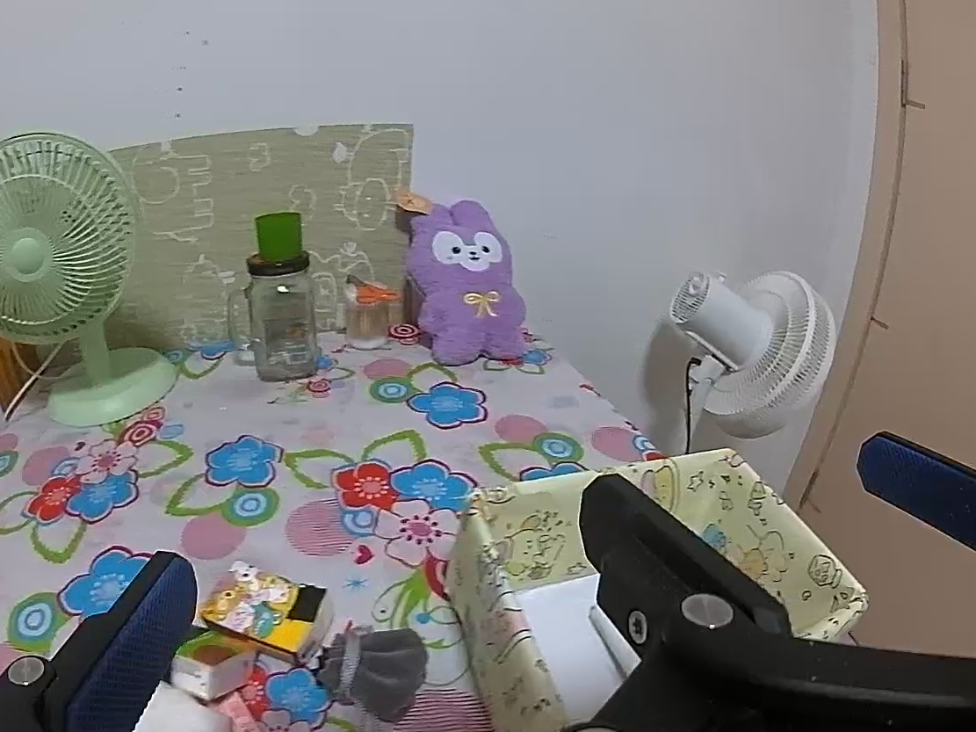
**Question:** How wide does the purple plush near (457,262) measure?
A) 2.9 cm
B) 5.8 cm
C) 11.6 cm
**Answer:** C

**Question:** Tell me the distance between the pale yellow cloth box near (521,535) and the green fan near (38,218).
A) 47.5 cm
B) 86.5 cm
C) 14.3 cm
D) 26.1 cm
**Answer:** A

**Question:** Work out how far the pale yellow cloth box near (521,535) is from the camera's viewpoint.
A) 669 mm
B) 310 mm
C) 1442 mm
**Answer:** B

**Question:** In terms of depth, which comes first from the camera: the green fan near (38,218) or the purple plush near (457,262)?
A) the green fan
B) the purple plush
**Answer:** A

